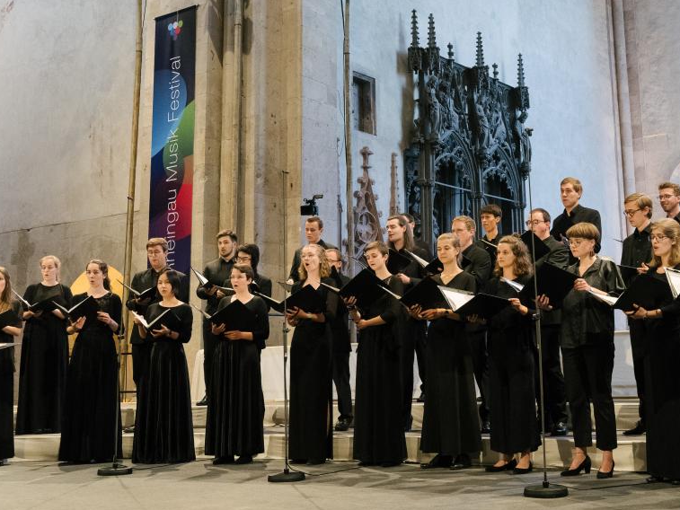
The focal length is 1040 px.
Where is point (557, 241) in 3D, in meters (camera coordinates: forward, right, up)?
(7.87, 1.67, 0.11)

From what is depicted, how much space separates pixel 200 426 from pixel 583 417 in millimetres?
4487

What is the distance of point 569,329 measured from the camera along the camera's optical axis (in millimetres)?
6307

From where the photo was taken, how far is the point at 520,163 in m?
15.4

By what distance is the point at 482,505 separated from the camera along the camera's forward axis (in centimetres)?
539

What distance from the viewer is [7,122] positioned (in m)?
14.1

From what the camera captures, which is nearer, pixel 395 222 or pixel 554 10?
pixel 395 222

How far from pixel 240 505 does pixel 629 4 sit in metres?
16.1

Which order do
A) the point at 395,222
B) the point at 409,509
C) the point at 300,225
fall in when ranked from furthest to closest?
the point at 300,225 → the point at 395,222 → the point at 409,509

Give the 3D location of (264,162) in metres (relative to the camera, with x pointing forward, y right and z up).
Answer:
(11.15, -0.79, 1.00)

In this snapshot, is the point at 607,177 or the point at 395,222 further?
the point at 607,177

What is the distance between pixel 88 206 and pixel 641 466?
824cm

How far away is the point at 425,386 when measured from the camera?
7.38 metres

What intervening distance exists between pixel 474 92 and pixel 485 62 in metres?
0.85

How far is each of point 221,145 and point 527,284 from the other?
5570 mm

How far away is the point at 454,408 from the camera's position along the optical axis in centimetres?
717

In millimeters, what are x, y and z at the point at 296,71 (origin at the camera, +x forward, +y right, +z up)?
(11426, -469, 2027)

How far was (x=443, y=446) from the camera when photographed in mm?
7238

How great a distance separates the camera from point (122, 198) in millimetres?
12463

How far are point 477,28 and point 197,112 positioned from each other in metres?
5.50

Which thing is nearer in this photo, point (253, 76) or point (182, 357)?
point (182, 357)

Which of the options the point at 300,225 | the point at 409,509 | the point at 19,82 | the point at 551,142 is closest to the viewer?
the point at 409,509

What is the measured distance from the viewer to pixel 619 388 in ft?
36.3
